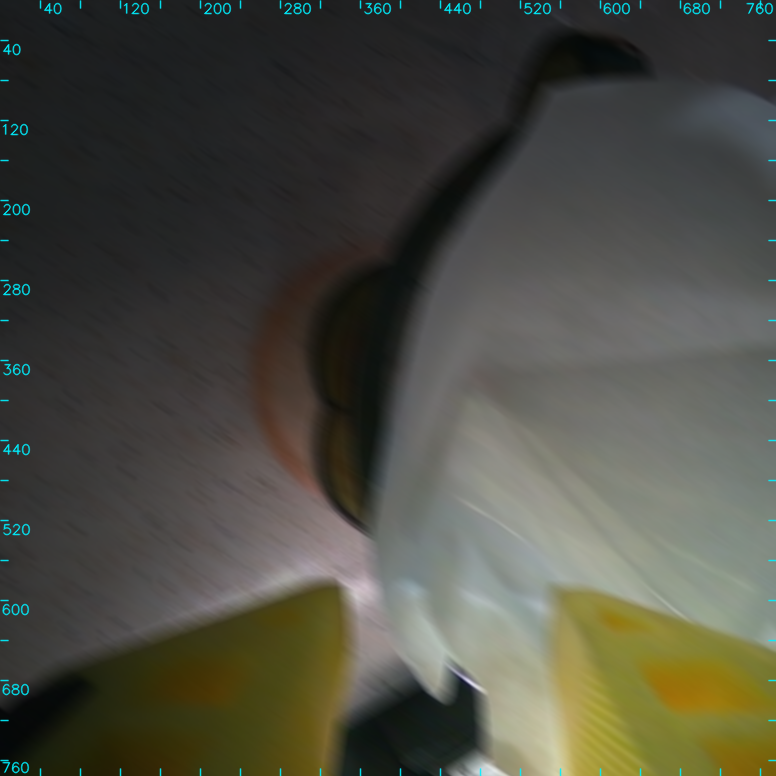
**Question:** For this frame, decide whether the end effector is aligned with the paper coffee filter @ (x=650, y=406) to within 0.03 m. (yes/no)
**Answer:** no

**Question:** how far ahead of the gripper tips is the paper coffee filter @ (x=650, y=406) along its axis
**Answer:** ~0.057 m

